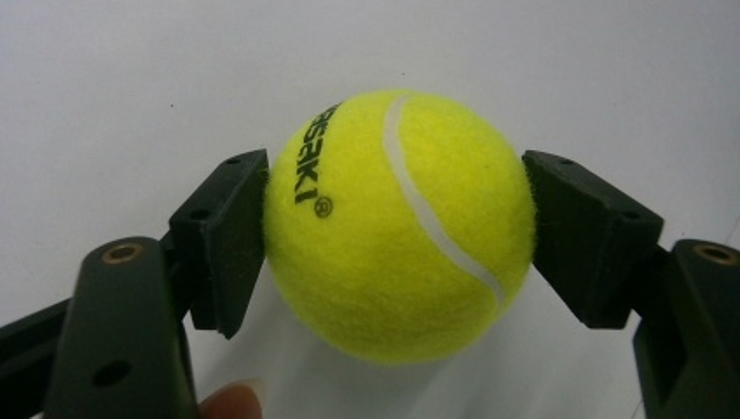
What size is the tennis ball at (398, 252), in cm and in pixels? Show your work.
Real size ≈ 5.4 cm
Endpoints: (398, 91), (398, 362)
Size in the image = 362 - 91 = 271 px
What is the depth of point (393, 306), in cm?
6.6
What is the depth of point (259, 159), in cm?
9.7
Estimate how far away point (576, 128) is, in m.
0.154
